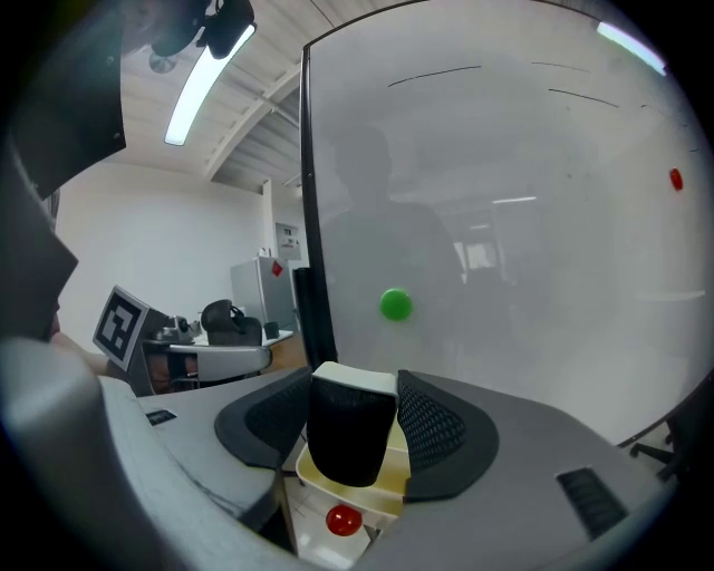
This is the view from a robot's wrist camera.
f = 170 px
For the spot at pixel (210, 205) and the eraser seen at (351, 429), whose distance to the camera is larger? spot at pixel (210, 205)
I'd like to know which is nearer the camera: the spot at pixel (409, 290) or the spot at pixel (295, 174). spot at pixel (409, 290)
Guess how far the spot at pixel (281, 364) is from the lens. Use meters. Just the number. 0.83
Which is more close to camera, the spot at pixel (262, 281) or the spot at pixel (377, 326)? spot at pixel (377, 326)
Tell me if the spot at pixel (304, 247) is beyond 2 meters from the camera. yes
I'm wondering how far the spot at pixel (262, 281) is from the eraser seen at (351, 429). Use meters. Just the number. 2.31
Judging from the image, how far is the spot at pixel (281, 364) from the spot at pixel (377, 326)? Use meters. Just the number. 0.88
